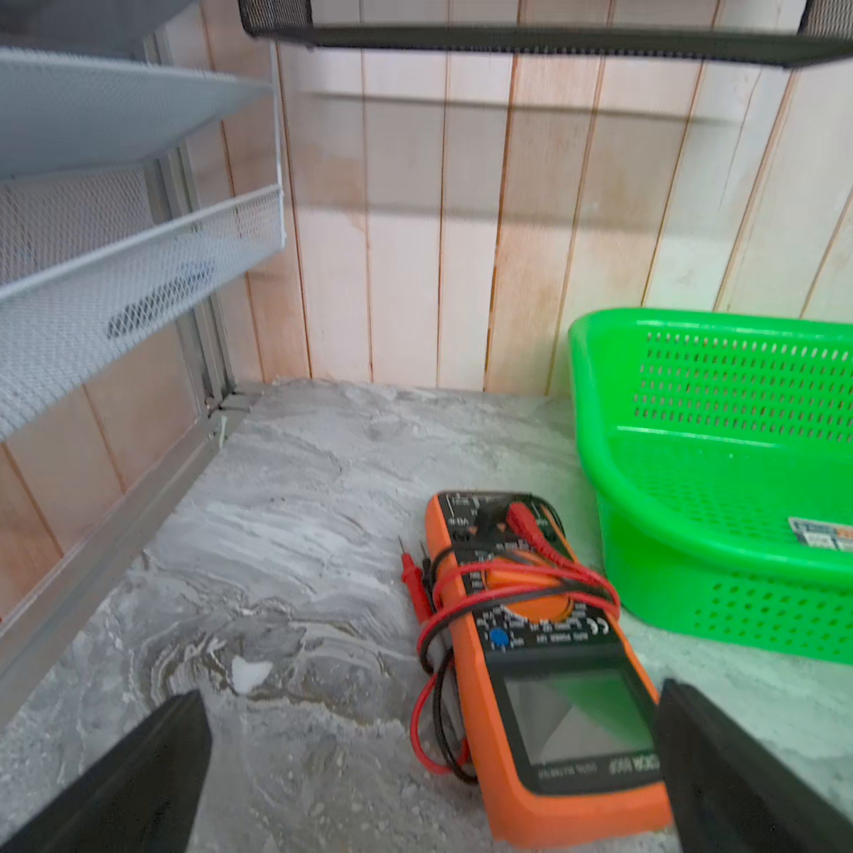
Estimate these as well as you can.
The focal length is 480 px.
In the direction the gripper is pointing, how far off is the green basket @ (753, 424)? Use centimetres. 29.6 cm
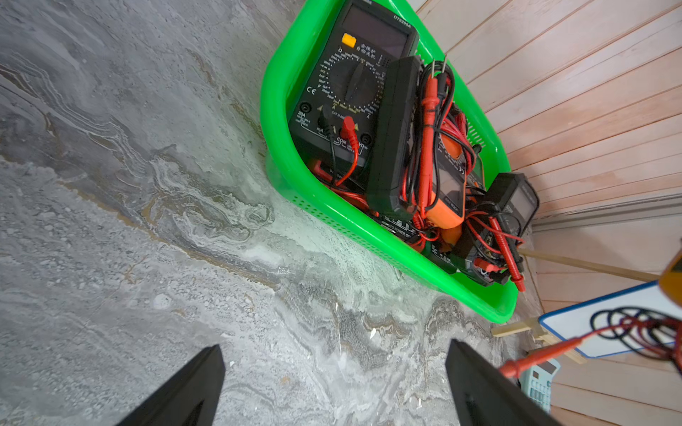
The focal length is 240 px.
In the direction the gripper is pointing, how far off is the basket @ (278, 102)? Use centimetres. 9.9 cm
